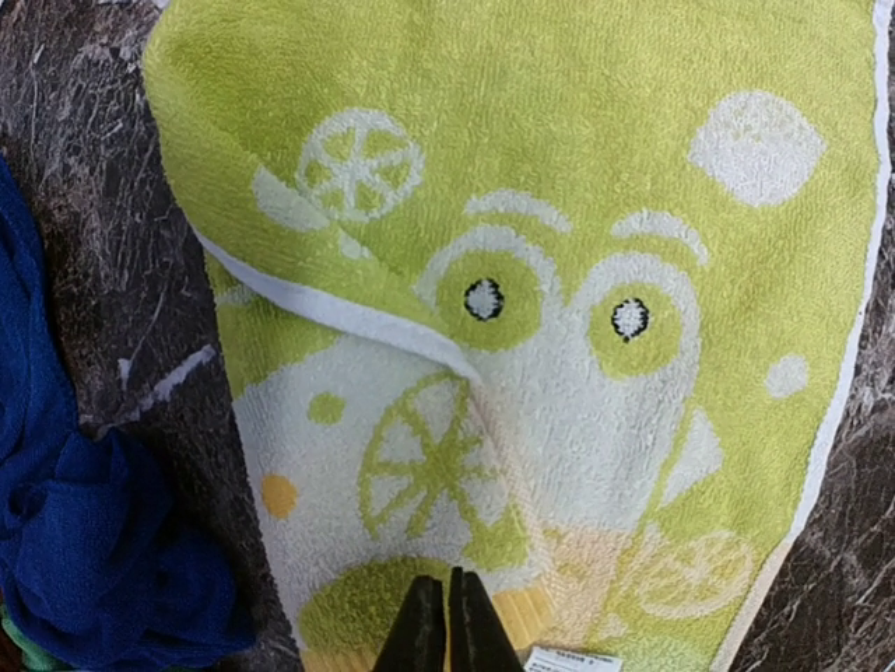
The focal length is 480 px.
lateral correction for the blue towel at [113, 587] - Left
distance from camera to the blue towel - 116 millimetres
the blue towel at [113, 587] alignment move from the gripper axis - Left 106 millimetres and down 33 millimetres
